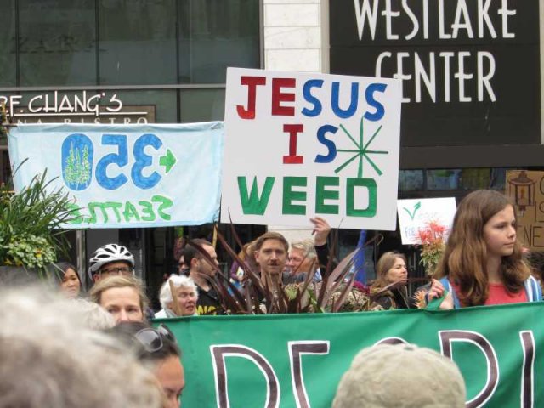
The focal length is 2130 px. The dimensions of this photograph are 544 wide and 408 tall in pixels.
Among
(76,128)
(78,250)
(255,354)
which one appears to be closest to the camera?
(255,354)

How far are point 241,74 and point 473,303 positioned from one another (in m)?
2.95

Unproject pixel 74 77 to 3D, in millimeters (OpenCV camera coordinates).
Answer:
(-3107, -1984, 33531)

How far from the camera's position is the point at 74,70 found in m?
33.6

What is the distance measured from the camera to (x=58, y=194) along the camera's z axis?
1062 cm

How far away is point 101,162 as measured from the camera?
17.5 meters

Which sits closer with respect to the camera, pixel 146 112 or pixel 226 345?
pixel 226 345

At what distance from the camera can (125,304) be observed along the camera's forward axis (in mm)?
8469

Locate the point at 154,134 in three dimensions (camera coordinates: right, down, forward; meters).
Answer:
(-1.00, -0.59, 18.17)

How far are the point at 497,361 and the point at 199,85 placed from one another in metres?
25.1

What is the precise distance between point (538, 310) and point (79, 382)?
6773 millimetres

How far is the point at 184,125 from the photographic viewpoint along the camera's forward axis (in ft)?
63.6

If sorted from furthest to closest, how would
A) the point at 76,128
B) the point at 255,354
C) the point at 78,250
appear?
the point at 78,250
the point at 76,128
the point at 255,354

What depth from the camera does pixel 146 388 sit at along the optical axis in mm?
2635

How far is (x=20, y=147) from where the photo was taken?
17.9m

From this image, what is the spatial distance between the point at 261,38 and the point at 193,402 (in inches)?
1002

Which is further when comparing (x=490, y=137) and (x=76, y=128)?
(x=490, y=137)

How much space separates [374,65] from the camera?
3356cm

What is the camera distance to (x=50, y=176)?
18.0 meters

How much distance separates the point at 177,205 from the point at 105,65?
15.4 m

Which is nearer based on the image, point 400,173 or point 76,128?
point 76,128

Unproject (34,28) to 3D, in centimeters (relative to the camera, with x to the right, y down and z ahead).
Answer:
(-376, -277, 3372)

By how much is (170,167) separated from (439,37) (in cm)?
1566
